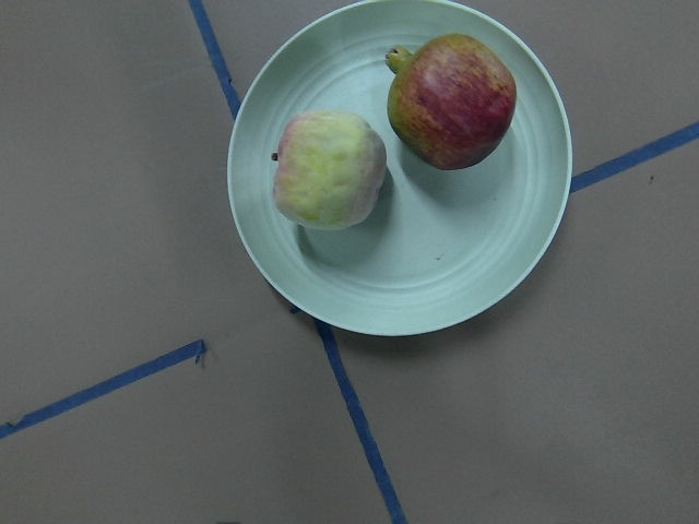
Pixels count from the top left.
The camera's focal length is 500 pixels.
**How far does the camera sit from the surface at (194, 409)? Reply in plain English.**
It's roughly 38.0 centimeters from the lens.

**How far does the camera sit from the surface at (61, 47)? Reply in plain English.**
It's roughly 41.4 centimeters from the lens.

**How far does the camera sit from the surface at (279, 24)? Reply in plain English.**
It's roughly 38.3 centimeters from the lens.

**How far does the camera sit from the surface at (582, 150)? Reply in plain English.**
It's roughly 34.2 centimeters from the lens.

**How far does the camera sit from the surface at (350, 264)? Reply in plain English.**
It's roughly 35.8 centimeters from the lens.

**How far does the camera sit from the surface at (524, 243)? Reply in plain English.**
It's roughly 32.6 centimeters from the lens.

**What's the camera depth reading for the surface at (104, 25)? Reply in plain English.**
I'd estimate 40.9 centimeters.

